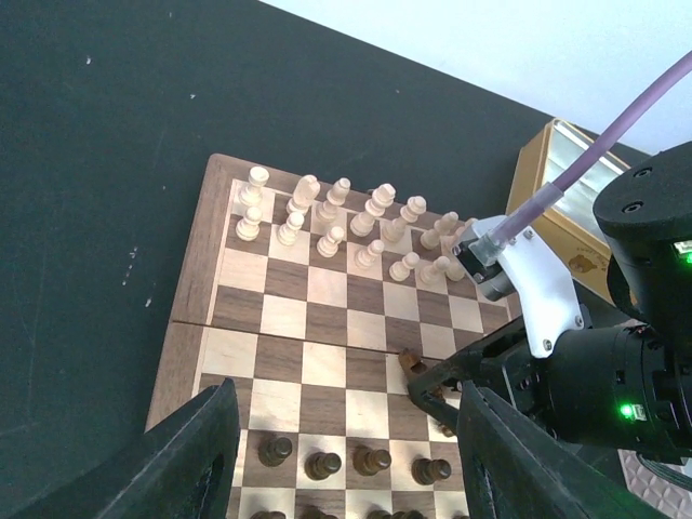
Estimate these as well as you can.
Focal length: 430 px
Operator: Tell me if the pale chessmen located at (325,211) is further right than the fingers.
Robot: no
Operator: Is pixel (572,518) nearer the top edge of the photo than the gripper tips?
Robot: no
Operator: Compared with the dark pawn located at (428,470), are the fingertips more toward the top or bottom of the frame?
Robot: top
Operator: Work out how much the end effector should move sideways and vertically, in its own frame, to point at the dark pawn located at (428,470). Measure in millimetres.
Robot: right 47 mm, down 153 mm
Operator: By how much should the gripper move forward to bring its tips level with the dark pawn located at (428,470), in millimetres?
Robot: around 105 mm
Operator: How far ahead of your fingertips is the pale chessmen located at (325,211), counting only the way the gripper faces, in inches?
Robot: around 9.7 in
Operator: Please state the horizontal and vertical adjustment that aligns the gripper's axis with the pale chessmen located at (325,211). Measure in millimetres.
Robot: left 21 mm, down 37 mm
